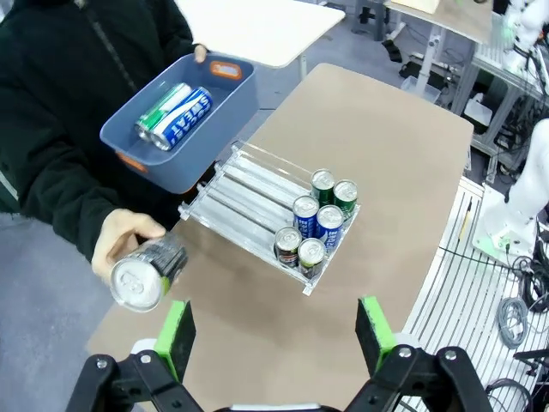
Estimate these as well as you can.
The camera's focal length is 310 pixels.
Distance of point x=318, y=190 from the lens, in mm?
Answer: I'd say 620 mm.
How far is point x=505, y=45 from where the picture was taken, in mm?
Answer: About 1384 mm from the camera.
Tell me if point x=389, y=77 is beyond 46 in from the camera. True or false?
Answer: True
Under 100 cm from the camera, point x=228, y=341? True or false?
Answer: True
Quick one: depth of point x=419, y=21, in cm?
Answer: That's 288.3 cm.
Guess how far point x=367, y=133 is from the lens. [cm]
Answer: Around 86.1 cm.
